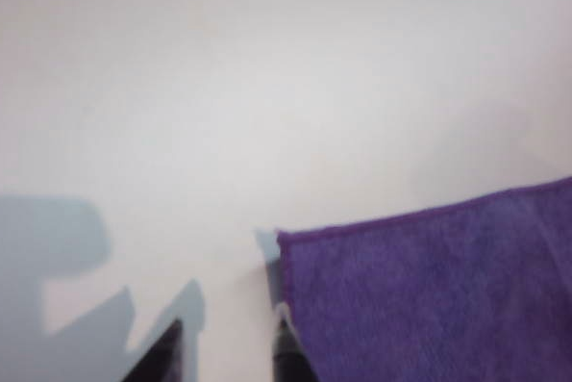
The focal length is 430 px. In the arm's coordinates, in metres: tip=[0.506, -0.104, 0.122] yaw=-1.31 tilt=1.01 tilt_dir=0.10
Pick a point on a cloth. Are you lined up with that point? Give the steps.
Cloth: at (449, 297)
Spot straight below the gripper: (191, 358)
Error right in the picture ≈ 0.112 m
Error up in the picture ≈ 0.029 m
Picture right, in the arm's axes = (cos(yaw), sin(yaw)) = (cos(-1.31), sin(-1.31)) = (0.258, -0.966)
Picture up, in the arm's axes = (-sin(yaw), cos(yaw)) = (0.966, 0.258)
Move = error right × picture right + error up × picture up = 0.112 × (0.258, -0.966) + 0.029 × (0.966, 0.258) = (0.057, -0.101) m
Target = tip + move = (0.506, -0.104) + (0.057, -0.101) = (0.563, -0.205) m
Distance to move = √(0.057² + (-0.101)²) = 0.116 m
Lined up (within 0.02 m)? 0.116 ≥ 0.02, so no
